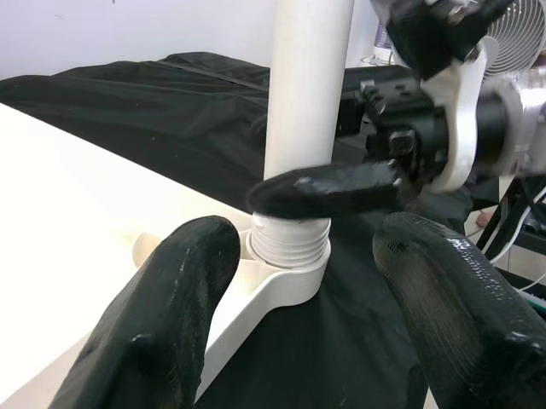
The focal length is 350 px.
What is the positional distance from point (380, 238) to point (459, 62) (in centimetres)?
10.1

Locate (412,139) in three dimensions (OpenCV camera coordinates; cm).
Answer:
(6.7, -3.2, 16.6)

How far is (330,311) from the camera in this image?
244mm

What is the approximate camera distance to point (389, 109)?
169 mm

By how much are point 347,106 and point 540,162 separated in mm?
108

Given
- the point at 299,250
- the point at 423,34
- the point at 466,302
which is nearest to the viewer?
the point at 466,302

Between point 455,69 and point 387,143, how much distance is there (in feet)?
0.140

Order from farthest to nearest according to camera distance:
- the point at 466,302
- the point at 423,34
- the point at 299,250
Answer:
1. the point at 299,250
2. the point at 423,34
3. the point at 466,302

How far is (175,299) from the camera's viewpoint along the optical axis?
0.062 meters

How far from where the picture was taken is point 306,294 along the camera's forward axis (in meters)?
0.239

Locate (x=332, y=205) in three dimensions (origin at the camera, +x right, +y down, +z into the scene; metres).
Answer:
(0.027, 0.000, 0.161)

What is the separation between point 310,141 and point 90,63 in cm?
48.4

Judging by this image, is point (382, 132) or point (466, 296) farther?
point (382, 132)

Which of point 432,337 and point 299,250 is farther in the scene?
point 299,250

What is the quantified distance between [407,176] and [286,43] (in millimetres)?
90

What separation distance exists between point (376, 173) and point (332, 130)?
0.034 metres

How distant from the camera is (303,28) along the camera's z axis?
0.157 m

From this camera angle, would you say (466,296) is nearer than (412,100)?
Yes

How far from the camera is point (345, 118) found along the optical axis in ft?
0.666

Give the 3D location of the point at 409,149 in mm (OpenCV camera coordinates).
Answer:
(67, -28, 168)

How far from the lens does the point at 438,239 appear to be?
0.074 meters

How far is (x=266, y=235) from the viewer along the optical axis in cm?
21.3

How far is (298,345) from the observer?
222 millimetres
